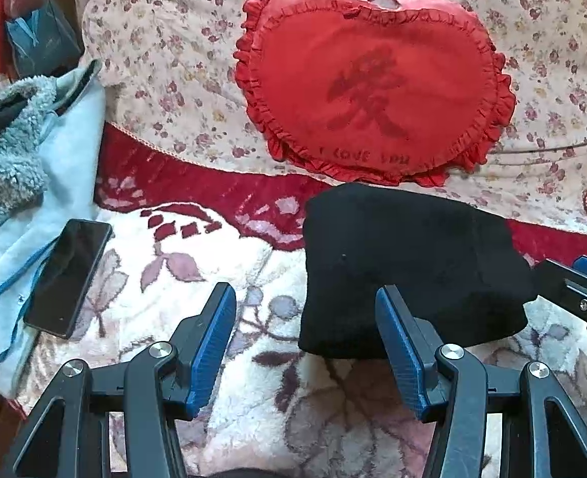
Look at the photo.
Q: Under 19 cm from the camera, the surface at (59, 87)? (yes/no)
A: No
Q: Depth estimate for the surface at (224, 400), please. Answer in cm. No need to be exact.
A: About 22 cm
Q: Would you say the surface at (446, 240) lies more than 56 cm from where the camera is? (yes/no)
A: No
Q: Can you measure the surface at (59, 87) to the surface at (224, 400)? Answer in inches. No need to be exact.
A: About 23 in
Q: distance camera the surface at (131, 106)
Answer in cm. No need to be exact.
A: About 51 cm
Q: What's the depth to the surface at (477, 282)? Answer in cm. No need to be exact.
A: About 21 cm
